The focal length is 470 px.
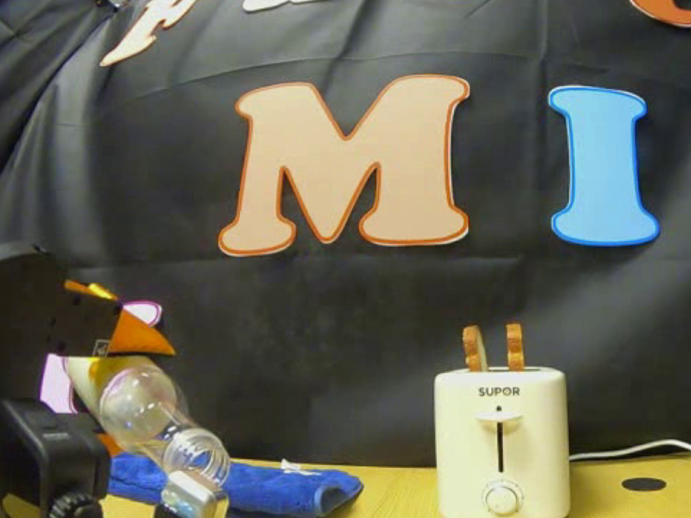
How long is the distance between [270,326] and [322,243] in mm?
166

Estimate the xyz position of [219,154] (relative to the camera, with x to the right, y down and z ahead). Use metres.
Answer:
(-0.238, -0.212, 0.792)

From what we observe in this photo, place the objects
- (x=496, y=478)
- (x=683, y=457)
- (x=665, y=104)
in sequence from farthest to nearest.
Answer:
1. (x=665, y=104)
2. (x=683, y=457)
3. (x=496, y=478)

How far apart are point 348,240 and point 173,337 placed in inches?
14.72

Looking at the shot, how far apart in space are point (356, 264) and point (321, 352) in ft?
0.52

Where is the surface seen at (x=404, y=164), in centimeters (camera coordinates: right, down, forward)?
(8.0, -16.2, 68.5)

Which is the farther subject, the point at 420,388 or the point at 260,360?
the point at 260,360

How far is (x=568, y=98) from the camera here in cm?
65.3

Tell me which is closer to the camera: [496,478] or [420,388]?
[496,478]

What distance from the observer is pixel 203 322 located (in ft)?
2.51

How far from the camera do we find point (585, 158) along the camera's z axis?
62.6 centimetres

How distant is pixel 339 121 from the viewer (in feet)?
2.38

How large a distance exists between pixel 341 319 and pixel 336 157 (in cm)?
27.8

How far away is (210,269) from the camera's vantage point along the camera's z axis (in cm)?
77.1

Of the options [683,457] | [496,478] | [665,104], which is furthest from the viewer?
[665,104]

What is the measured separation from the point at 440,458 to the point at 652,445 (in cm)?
39.0

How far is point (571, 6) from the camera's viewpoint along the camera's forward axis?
70.2 cm

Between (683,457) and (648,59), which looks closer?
(683,457)

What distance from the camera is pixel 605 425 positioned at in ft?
1.78

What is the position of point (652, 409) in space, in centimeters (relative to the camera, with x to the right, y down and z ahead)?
(43.8, 24.4, 51.9)

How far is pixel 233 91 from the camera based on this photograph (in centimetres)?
81.3

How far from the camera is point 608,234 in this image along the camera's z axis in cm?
59.5

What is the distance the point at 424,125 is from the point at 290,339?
0.42 m
